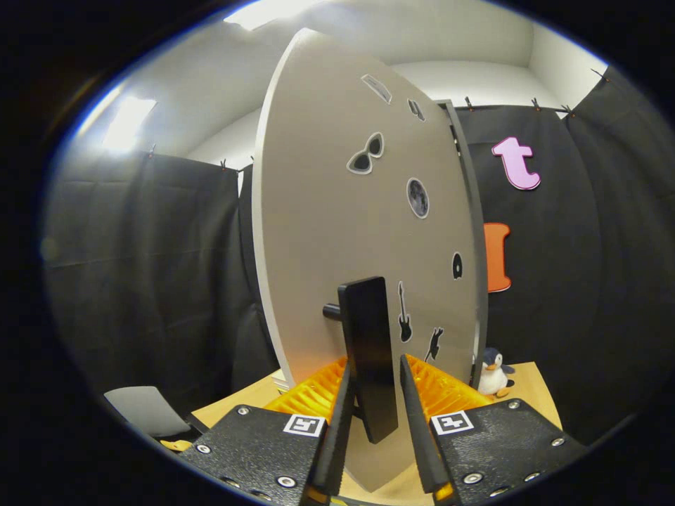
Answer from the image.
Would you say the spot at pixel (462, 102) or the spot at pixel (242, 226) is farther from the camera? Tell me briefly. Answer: That would be the spot at pixel (242, 226).
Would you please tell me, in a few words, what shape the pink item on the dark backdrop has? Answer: A lowercase letter t
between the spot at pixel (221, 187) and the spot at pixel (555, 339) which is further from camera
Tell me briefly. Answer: The spot at pixel (221, 187) is farther.
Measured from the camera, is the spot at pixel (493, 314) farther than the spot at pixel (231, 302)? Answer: nope
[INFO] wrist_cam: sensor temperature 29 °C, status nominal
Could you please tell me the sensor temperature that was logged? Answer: The logged sensor temperature was 29 °C.
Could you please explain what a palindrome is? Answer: A palindrome is a word or phrase that reads the same forwards and backwards, such as "level".
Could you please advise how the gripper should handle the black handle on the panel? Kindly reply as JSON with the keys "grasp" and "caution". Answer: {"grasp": "Close the fingers on the two long sides of the handle and keep a steady, firm hold.", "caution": "Pull slowly and follow the panel's natural motion rather than forcing it."}
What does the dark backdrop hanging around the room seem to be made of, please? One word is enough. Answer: Fabric
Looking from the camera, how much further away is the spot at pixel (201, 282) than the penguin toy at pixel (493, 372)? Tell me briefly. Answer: Depth difference is 481 millimeters.
